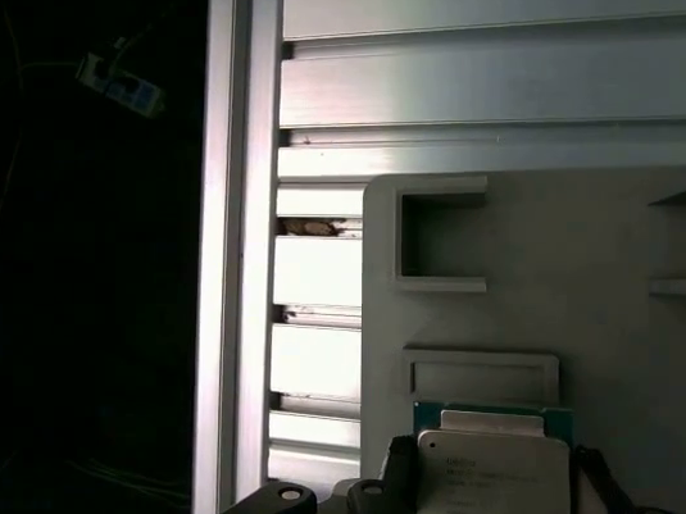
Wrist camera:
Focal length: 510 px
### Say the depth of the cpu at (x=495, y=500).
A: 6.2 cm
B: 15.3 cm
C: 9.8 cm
B

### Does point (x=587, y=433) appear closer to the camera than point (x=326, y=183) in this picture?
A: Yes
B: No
A

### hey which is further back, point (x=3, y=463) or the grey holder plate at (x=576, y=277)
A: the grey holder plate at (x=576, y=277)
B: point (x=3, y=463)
B

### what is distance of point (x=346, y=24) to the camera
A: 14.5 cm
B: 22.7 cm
B

